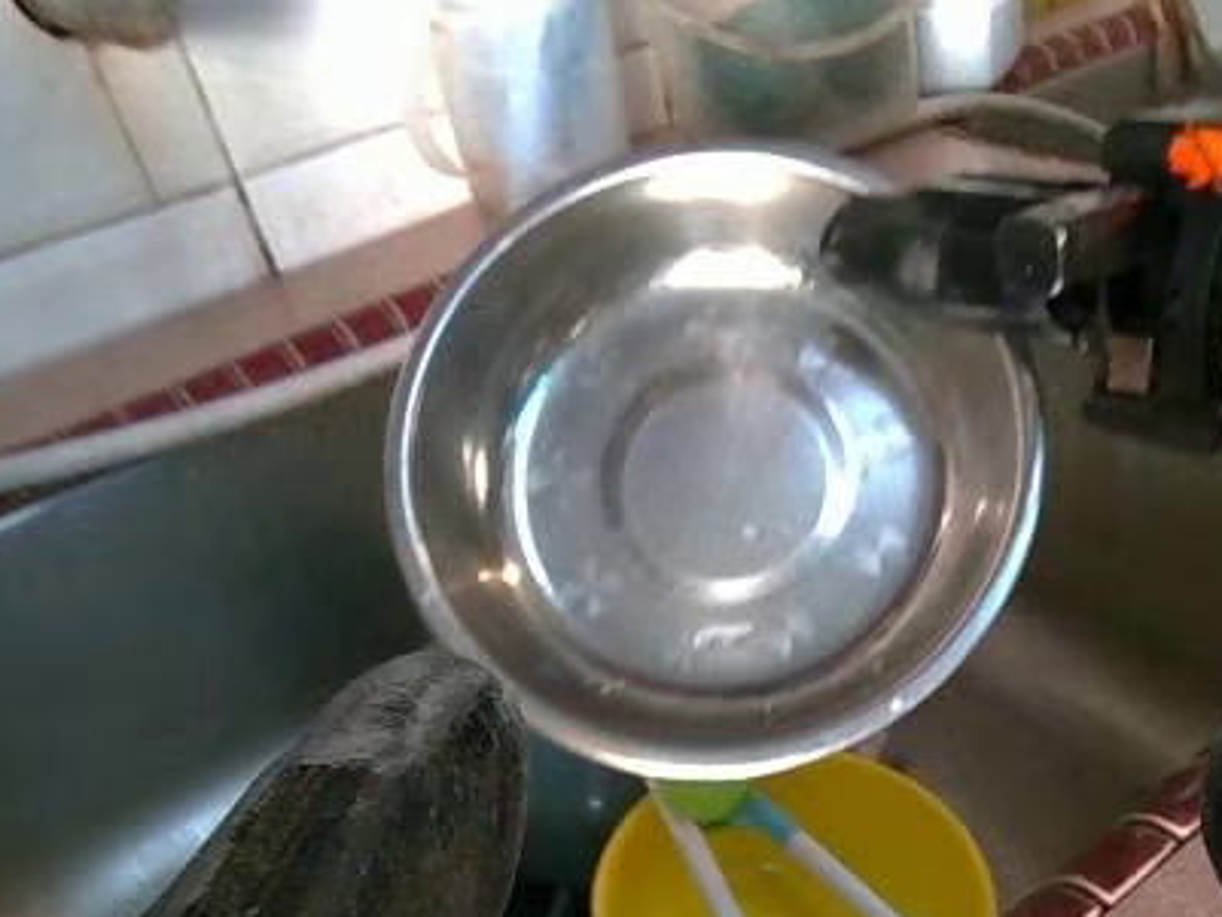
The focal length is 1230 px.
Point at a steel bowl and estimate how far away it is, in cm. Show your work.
Pixel: (714, 495)
Endpoints: (519, 218), (892, 718)
Apparent span = sqrt((892 - 519)^2 + (718 - 218)^2) = 624 px
True span ≈ 13.7 cm
Depth = focal length * true span / apparent span = 1230 * 13.7 / 624 = 27.0 cm
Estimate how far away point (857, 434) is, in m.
0.288
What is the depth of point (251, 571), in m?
0.419
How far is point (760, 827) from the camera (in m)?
0.335
